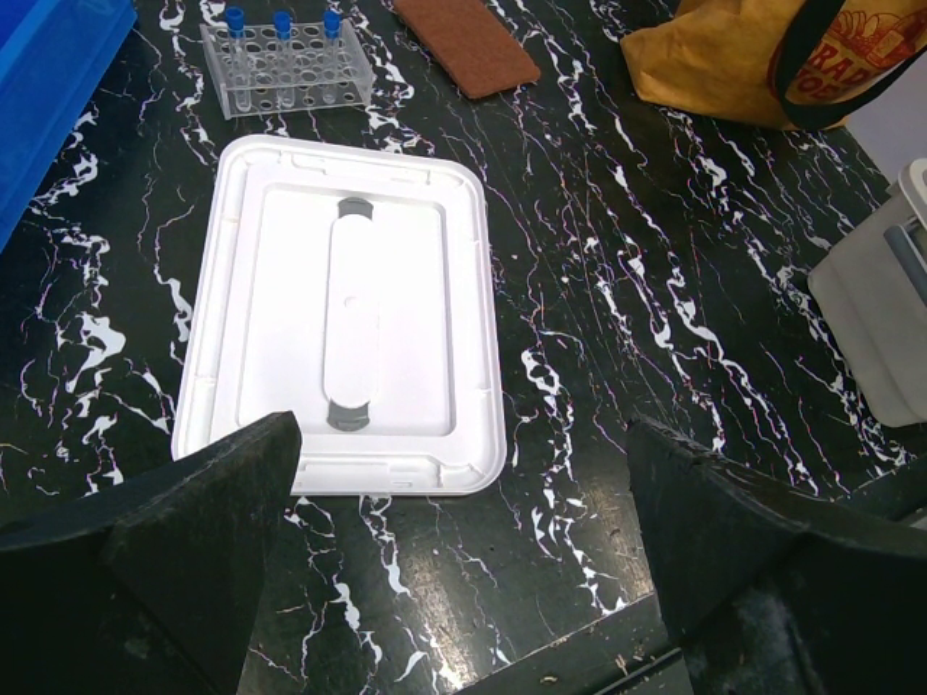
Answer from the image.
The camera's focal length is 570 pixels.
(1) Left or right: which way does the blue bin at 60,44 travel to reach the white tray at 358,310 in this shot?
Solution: right
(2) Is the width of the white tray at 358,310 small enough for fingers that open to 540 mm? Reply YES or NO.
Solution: YES
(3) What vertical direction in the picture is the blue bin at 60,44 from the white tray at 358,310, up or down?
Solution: up
